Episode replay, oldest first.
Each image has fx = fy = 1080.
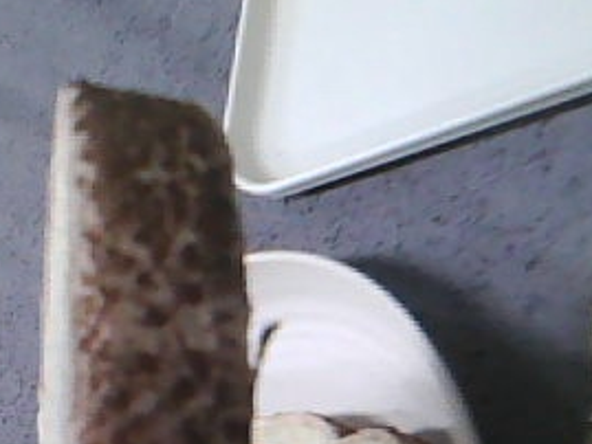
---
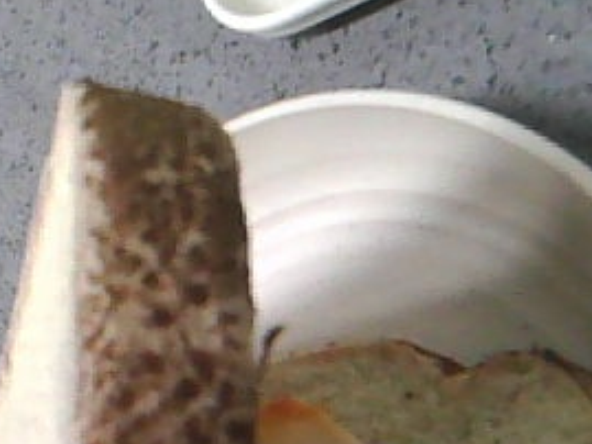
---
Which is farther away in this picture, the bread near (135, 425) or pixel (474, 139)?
pixel (474, 139)

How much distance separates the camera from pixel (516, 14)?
21.5 cm

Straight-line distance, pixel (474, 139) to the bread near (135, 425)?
10.4 cm

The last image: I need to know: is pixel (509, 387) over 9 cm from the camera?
yes

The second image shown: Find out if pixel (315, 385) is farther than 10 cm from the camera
yes

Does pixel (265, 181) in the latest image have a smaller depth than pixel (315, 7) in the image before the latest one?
yes

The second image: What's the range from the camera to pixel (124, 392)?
9.0 cm

